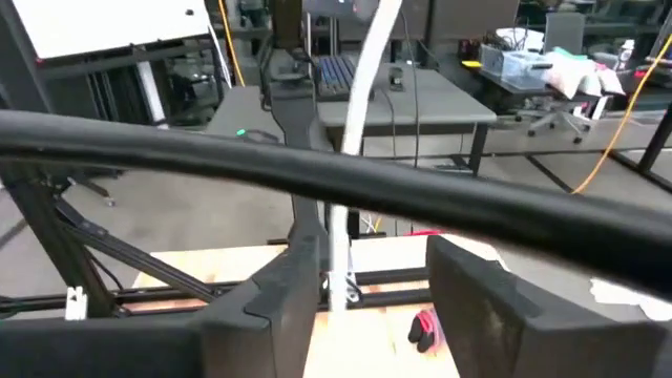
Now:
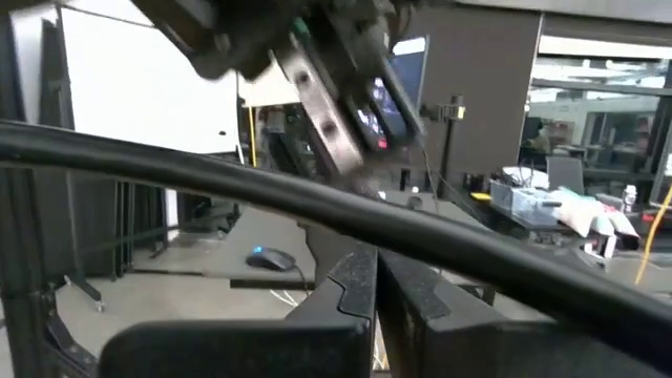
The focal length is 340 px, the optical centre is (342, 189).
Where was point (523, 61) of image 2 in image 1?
out of view
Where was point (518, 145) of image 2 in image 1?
[516, 3]
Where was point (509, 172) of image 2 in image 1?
[502, 34]
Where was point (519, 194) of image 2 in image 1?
[509, 58]
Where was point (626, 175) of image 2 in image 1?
[631, 29]
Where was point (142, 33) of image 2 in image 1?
out of view
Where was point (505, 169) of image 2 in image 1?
[498, 31]
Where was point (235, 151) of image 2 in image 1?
[208, 33]
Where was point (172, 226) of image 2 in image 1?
[160, 120]
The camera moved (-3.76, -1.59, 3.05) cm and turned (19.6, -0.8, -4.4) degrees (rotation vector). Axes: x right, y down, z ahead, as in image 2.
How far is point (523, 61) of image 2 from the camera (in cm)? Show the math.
Match in image 1: out of view, so can't triangulate
Depth by eye ≈ 295.5 cm
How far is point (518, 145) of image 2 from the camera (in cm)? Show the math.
Match in image 1: (516, 3)
Lens distortion: small
Corrected for the turn = (516, 3) rotated by (-19.6, 0.8, 4.4) degrees = (511, 146)
Disparity in x = 511 - 518 = -7 px, too small to triangulate
Depth by eye ≈ 307.5 cm
